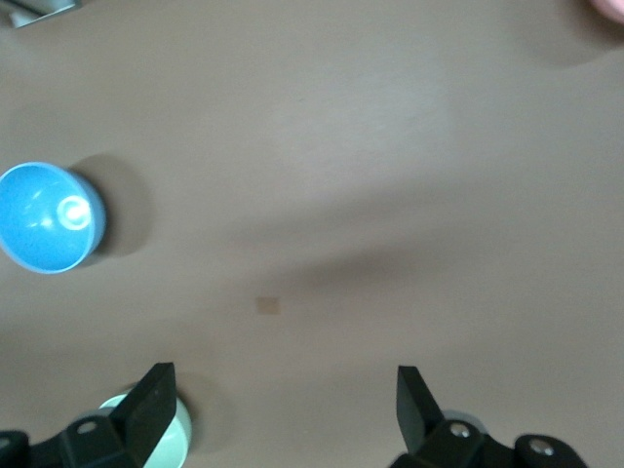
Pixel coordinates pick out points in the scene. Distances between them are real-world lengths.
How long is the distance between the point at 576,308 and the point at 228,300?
1.424ft

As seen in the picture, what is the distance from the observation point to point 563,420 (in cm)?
48.2

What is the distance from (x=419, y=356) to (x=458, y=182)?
0.23 metres

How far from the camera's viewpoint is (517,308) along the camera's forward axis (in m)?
0.46

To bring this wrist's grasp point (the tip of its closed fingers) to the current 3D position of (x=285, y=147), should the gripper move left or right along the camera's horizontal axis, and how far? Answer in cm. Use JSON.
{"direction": "left", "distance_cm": 2.4}

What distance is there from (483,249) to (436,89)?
0.19 m

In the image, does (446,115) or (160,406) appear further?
(446,115)

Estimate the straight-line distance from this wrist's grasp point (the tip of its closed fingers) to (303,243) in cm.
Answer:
31.5

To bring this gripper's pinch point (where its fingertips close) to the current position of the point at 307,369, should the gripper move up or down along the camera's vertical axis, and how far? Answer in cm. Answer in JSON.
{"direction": "down", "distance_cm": 12.0}

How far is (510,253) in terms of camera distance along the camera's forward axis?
17.64 inches

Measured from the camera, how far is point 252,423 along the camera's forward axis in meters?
0.54

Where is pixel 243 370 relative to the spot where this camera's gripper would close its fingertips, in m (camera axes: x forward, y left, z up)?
(0.356, 0.088, -0.127)

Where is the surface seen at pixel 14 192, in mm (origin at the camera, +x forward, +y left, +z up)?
(455, 366, 52)

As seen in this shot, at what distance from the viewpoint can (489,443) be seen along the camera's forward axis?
0.340 ft

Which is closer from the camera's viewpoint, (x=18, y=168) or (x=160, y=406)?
(x=160, y=406)

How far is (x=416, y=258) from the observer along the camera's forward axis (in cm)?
46.2

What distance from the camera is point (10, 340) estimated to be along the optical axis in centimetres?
55.4

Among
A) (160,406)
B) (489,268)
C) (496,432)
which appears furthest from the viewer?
(496,432)

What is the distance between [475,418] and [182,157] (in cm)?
50.8

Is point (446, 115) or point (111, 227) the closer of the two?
point (446, 115)

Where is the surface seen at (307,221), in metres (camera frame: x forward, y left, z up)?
(0.469, 0.009, 0.017)

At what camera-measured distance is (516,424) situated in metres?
0.49

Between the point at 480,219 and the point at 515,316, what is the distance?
0.427ft

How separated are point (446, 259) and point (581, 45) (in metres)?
0.27

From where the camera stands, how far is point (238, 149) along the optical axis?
462 mm

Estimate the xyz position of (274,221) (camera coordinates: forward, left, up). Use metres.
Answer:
(0.474, 0.050, 0.017)

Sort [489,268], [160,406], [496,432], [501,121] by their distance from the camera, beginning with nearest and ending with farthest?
[160,406], [501,121], [489,268], [496,432]
